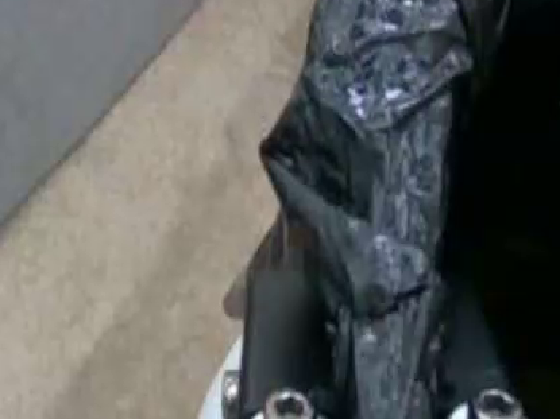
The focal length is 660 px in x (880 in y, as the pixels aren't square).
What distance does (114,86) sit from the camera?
74.3 cm

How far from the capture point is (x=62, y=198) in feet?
2.159

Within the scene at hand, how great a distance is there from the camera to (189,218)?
66.0cm

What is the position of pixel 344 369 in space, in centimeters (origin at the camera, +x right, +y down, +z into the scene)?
(1.0, 1.9, 10.1)

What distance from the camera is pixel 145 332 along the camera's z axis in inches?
22.46

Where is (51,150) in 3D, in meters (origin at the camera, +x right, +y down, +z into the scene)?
(-0.226, -0.044, 0.665)

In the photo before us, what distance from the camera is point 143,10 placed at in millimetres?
770

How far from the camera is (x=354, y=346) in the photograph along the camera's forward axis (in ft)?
0.322

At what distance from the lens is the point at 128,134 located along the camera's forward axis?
72.9 cm

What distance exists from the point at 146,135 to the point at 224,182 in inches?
4.09

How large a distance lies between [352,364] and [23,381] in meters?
0.489

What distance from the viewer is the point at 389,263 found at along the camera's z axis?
10.1 centimetres

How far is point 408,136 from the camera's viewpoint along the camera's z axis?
0.354ft

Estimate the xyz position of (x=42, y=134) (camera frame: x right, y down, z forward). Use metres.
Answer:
(-0.229, -0.054, 0.647)

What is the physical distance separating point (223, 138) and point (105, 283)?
204 millimetres

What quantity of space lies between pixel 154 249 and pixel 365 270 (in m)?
0.545
